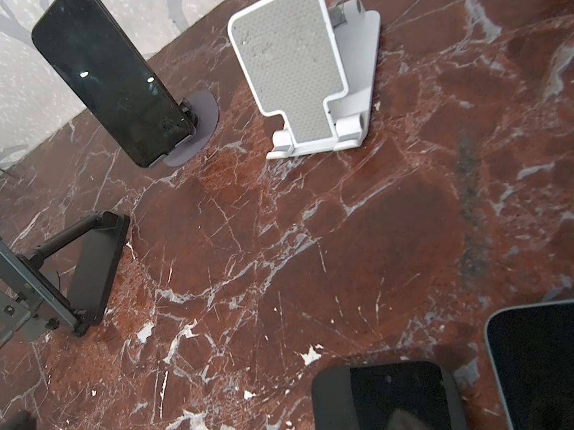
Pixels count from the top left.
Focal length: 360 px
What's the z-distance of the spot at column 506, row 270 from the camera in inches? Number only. 8.0
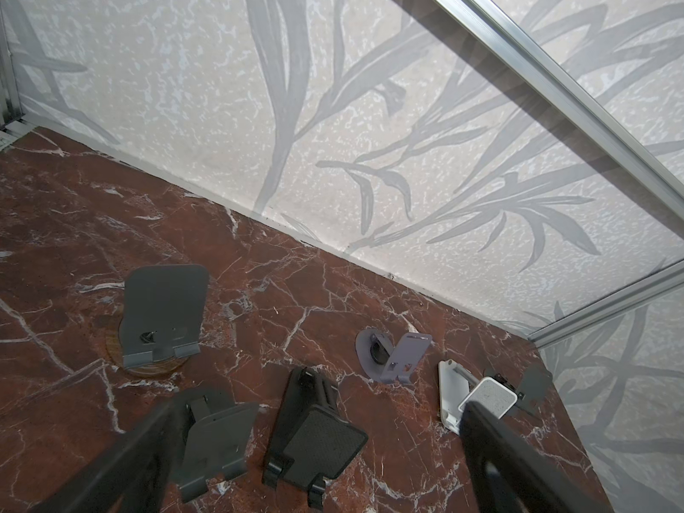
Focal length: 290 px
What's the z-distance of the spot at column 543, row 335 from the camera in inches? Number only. 32.2
